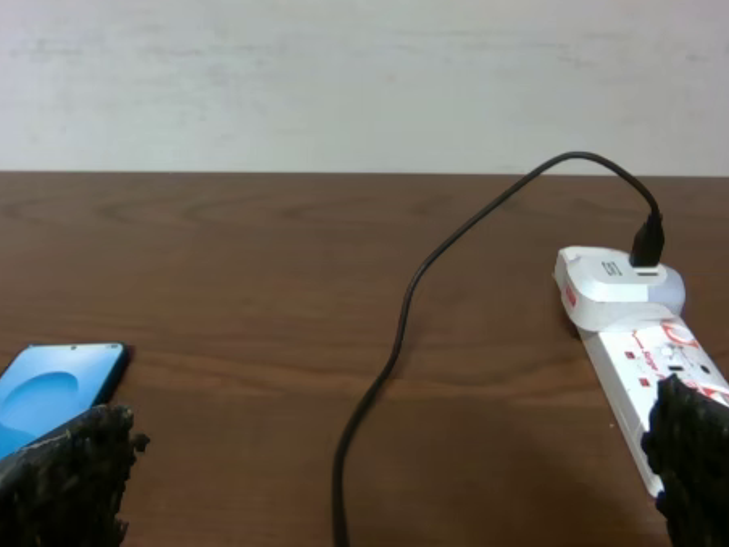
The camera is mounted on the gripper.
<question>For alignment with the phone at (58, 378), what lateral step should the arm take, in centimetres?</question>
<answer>left 19.9</answer>
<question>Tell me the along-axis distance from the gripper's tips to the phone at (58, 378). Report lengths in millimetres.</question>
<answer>194</answer>
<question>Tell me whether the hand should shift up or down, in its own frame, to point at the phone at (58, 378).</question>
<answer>down</answer>
